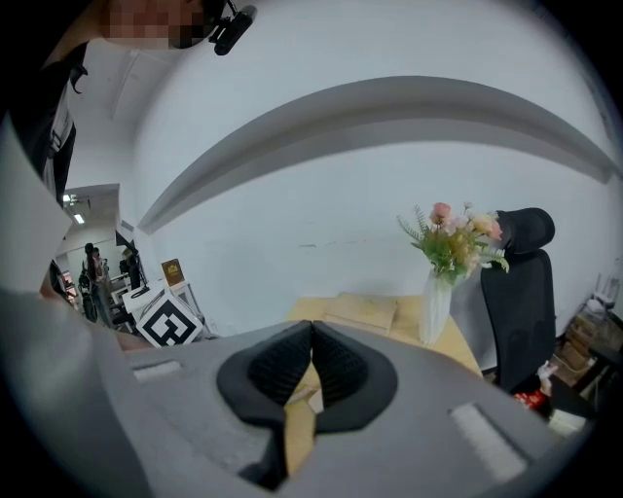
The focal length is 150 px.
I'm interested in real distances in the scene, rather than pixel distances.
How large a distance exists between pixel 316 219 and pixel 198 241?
899mm

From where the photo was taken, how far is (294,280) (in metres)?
0.693

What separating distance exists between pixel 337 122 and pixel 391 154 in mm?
243

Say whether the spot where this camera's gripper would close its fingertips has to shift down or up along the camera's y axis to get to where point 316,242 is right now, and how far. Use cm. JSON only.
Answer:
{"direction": "up", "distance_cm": 7.6}

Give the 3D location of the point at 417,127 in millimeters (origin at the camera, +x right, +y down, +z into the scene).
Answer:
(383, -442, 378)

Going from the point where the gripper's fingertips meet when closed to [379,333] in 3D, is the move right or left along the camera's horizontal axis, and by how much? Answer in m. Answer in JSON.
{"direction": "right", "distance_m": 0.204}

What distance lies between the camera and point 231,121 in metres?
0.431

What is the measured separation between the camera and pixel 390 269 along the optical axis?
0.536 meters

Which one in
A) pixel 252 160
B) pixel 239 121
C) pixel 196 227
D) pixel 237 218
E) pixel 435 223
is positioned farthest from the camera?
pixel 196 227

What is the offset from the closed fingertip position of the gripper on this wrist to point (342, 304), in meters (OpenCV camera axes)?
(0.116, 0.155, 0.405)

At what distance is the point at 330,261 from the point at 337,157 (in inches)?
16.40

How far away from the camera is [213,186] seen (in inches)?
28.92

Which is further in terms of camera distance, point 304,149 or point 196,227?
point 196,227

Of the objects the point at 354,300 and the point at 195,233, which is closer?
the point at 354,300

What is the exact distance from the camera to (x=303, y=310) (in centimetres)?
58.9

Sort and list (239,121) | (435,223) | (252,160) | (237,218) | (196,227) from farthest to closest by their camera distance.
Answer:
1. (196,227)
2. (237,218)
3. (252,160)
4. (239,121)
5. (435,223)

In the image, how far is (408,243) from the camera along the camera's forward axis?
49.3cm

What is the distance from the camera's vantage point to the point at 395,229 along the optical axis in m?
0.497

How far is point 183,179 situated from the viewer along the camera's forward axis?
26.51 inches

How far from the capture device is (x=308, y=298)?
26.92 inches

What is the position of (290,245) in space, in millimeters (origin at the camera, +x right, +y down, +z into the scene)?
(-98, -12, 655)

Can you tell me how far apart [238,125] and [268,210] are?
374 millimetres

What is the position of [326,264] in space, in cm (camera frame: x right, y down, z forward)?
(6.0, 6.8, 62.0)

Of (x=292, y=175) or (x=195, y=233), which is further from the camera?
(x=195, y=233)

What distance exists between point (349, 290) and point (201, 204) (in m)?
1.015

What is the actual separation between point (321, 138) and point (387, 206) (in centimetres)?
36.8

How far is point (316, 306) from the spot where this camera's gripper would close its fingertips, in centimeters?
53.2
